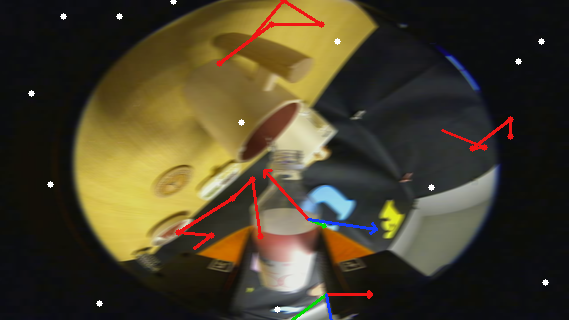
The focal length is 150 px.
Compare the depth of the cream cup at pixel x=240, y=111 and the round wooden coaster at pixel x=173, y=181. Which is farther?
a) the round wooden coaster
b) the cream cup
a)
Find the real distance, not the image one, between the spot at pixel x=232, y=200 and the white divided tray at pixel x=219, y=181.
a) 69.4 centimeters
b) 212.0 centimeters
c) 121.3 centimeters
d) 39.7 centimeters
d)
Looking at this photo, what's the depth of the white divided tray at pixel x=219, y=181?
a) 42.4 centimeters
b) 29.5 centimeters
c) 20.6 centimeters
b)
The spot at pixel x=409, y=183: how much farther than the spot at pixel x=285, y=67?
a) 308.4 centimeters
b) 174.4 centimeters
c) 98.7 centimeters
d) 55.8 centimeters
c)
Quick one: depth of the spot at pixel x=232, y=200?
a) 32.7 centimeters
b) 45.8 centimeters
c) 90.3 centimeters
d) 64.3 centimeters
d)
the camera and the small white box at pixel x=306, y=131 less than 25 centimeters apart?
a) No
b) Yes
a)
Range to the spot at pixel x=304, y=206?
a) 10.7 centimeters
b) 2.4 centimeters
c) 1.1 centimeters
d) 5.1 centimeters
a)
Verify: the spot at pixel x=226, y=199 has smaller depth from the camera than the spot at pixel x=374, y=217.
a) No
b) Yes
b)
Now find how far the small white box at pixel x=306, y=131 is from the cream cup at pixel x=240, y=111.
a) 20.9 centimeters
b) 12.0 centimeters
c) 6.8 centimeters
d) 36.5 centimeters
d)
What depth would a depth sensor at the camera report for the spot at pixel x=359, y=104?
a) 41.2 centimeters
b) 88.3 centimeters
b)
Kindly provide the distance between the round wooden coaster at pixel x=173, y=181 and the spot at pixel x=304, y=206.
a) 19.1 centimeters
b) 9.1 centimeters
a)
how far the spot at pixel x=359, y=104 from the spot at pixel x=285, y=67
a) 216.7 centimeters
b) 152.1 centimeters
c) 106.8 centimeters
c)
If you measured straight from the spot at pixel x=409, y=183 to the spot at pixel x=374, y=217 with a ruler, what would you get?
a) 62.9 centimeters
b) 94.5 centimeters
a)
